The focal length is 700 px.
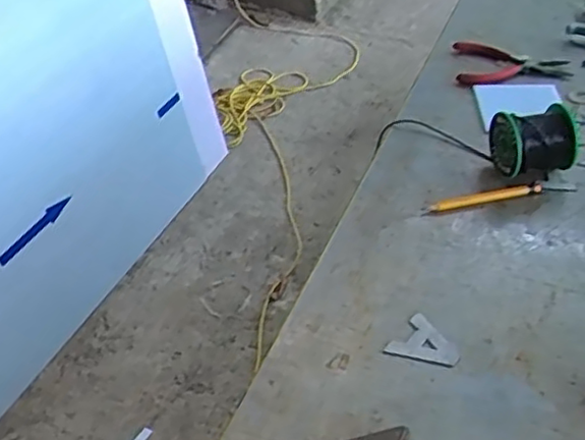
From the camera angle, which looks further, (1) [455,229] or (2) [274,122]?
(2) [274,122]

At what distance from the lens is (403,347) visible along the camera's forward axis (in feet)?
1.895

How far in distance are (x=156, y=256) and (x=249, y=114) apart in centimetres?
74.9

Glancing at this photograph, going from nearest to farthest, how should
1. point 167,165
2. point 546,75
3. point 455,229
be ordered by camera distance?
1. point 455,229
2. point 546,75
3. point 167,165

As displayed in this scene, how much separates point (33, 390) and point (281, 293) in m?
0.586

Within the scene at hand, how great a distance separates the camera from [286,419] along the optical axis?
1.739ft

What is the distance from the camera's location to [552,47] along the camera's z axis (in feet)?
3.666

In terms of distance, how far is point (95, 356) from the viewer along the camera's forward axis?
5.036ft

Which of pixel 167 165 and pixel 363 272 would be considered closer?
pixel 363 272

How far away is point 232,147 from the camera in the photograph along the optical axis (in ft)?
7.231

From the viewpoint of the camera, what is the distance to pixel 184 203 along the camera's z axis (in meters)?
1.885

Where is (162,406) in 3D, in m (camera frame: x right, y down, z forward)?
(-0.268, 0.385, 1.435)

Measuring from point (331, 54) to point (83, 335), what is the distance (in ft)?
5.018

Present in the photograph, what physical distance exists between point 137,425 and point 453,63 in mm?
929

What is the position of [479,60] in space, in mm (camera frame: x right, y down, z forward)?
(271, -230, 1006)

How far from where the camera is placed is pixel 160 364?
1.522 meters

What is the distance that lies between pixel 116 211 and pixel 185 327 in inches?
13.43

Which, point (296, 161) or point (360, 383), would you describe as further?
point (296, 161)

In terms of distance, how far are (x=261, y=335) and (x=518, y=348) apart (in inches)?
41.38

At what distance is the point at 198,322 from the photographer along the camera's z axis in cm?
161.7

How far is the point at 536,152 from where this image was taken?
752 millimetres

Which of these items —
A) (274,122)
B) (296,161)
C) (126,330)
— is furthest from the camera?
(274,122)

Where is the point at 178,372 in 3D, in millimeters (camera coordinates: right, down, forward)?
(-245, 327, 1497)
